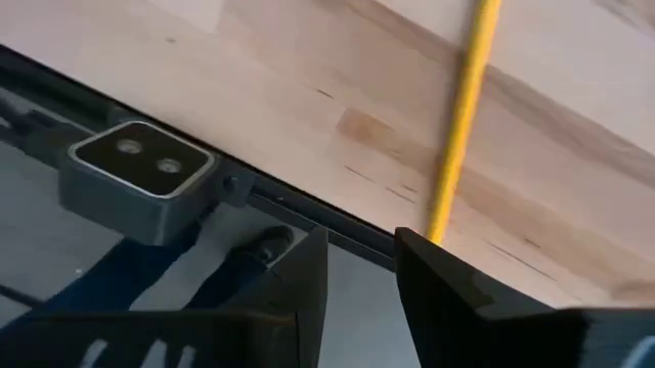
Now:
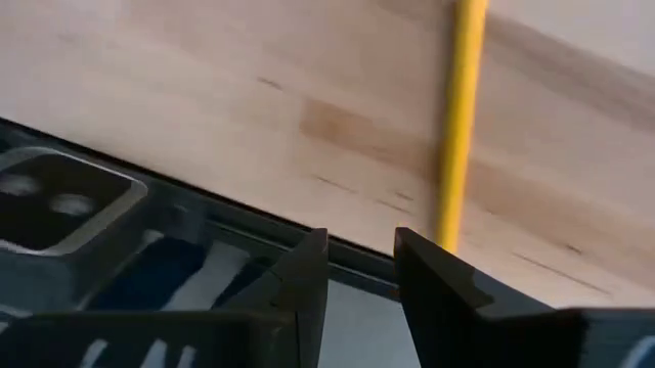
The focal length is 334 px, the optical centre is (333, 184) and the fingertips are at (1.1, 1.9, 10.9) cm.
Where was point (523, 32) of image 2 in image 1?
[512, 82]
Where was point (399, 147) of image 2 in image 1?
[411, 151]
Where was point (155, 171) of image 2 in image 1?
[219, 148]
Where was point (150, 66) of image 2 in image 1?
[231, 68]
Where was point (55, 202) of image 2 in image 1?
[160, 164]
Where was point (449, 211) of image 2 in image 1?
[442, 204]
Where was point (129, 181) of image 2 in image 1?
[205, 154]
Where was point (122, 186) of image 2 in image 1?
[203, 158]
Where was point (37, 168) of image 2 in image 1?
[136, 134]
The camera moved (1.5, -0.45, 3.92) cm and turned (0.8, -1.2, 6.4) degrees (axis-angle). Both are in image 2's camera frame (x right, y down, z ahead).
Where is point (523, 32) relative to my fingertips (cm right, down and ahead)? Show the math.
Match in image 1: (512, 82)
Lens distortion: small
Without the rotation = (512, 82) rotated by (-0.8, 1.2, -6.4) degrees = (508, 66)
Disparity in y = 66 − 32 = 34 px
Pixels from centre = 66 − 184 = -118 px
Depth = (focal length × move down − pixels from centre × move ahead) ÷ disparity = (334 × (-0.45) − (-118) × 3.92) ÷ 34 = (-150.3 − (-462.56)) ÷ 34 = 312.26 ÷ 34 = 9.2 cm
Right of the camera = (x − centre x) × depth ÷ focal length = (523 − 333) × 9.2 ÷ 334 = 5.2 cm
Down from the camera = (y − centre y) × depth ÷ focal length = (32 − 184) × 9.2 ÷ 334 = -4.2 cm
Offset = (right, down, depth) − fingertips = (5.2, -4.2, 9.2) − (1.1, 1.9, 10.9) = (4.1, -6.1, -1.7) cm
If I closed now, would that point be between the fingertips? no
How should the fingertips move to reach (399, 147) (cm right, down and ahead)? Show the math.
Match in image 1: (411, 151)
Lens distortion: small
Without the rotation = (411, 151) rotated by (-0.8, 1.2, -6.4) degrees = (414, 147)
Disparity in x = 414 − 399 = 15 px
Pixels from centre = 414 − 333 = 81 px
Depth = (focal length × move right − pixels from centre × move ahead) ÷ disparity = (334 × 1.5 − 81 × 3.92) ÷ 15 = (501 − 317.52) ÷ 15 = 183.48 ÷ 15 = 12.2 cm
Right of the camera = (x − centre x) × depth ÷ focal length = (399 − 333) × 12.2 ÷ 334 = 2.4 cm
Down from the camera = (y − centre y) × depth ÷ focal length = (147 − 184) × 12.2 ÷ 334 = -1.4 cm
Offset = (right, down, depth) − fingertips = (2.4, -1.4, 12.2) − (1.1, 1.9, 10.9) = (1.3, -3.3, 1.3) cm
If I closed now, would that point be between the fingertips? no
